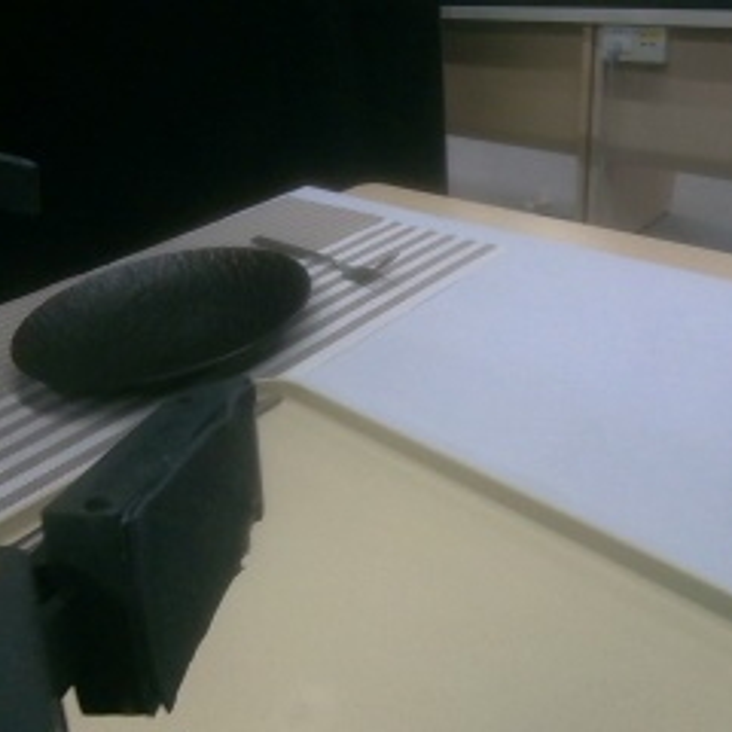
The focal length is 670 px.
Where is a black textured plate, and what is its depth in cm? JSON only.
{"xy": [160, 312], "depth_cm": 51.9}
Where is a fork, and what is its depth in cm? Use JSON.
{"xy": [327, 257], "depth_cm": 58.9}
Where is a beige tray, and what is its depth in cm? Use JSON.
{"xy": [443, 596], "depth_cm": 28.1}
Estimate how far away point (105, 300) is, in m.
0.523
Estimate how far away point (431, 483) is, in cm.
33.9
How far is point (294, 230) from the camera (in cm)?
66.4
